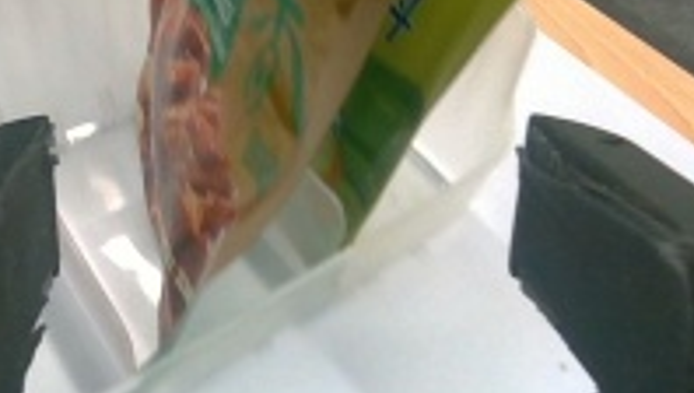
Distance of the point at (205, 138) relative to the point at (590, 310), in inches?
5.4
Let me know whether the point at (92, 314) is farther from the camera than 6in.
Yes
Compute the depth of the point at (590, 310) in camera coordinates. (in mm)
89
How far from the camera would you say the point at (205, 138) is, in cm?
20.7
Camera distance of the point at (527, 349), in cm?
29.5
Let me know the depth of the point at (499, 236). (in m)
0.324
